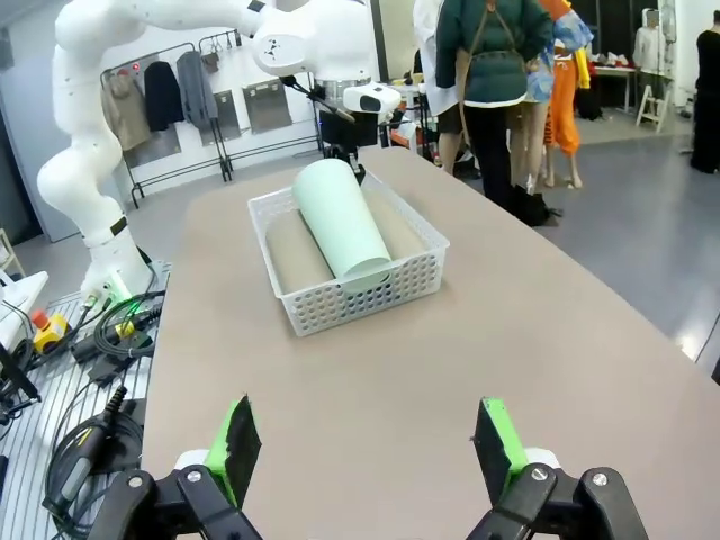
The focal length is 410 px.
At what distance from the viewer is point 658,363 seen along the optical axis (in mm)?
357

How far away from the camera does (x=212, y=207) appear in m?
0.889

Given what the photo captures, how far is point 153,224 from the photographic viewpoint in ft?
10.165

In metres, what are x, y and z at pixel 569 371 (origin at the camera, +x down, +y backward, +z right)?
(0.092, -0.377, 0.214)

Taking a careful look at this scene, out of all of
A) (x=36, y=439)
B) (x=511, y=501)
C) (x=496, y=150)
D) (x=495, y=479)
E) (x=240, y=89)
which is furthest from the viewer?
(x=240, y=89)

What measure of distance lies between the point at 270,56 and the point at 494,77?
4.842ft

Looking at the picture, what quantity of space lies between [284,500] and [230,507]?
27.3cm

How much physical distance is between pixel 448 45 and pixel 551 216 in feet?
4.011

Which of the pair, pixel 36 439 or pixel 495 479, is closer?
pixel 495 479

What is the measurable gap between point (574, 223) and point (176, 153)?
11.684ft

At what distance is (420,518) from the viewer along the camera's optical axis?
0.284 meters

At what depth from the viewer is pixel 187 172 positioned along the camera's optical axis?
3.765m

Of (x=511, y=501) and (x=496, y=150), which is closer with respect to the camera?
(x=511, y=501)

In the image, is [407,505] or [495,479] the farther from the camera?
[407,505]

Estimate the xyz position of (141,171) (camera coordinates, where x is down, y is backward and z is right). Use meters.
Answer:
(-1.125, -3.600, -2.228)

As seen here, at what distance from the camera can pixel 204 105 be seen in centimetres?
334.5

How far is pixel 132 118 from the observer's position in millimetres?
3140

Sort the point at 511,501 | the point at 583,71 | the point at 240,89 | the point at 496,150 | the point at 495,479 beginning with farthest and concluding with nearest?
the point at 240,89, the point at 583,71, the point at 496,150, the point at 495,479, the point at 511,501

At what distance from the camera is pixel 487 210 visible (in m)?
0.682

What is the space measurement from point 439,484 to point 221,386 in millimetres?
260

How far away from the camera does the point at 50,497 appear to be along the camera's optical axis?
1.291ft

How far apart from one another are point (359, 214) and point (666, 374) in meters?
0.393

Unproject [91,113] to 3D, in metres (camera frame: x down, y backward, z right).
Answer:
(-0.348, -0.654, -0.554)
